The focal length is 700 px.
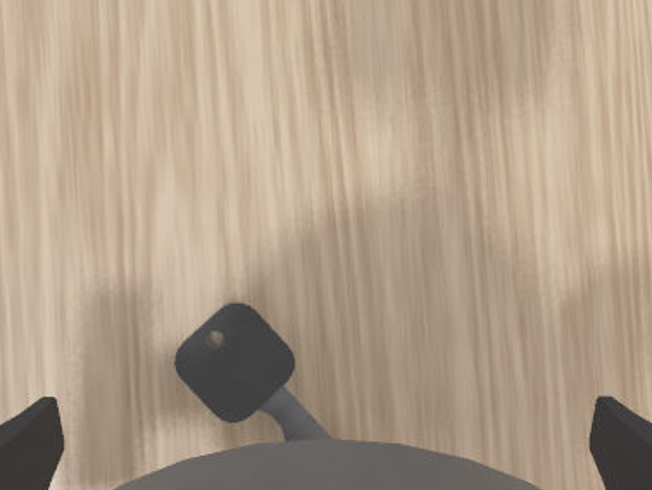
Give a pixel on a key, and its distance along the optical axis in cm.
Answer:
(245, 371), 15.1 cm

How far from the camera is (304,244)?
0.159 m

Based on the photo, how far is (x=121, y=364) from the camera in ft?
0.493

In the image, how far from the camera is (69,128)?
0.505ft

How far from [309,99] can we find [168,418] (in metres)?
0.078

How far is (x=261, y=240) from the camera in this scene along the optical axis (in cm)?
15.8

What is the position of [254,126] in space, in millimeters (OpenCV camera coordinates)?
(-16, -27, 160)

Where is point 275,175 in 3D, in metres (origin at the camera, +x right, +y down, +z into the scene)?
(-0.012, -0.016, 0.160)

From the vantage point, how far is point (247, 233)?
15.8 cm

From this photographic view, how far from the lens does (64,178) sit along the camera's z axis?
152mm

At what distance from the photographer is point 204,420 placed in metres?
0.152

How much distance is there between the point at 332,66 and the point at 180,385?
8.0cm

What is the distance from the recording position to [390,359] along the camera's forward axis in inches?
6.29
